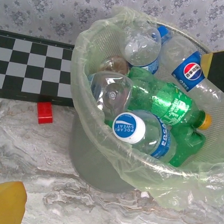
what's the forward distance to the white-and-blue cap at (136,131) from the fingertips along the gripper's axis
114 mm
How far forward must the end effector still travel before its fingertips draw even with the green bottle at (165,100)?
213 mm
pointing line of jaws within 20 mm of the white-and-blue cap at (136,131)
No
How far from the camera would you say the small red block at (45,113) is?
486 mm
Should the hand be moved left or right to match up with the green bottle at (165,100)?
Right
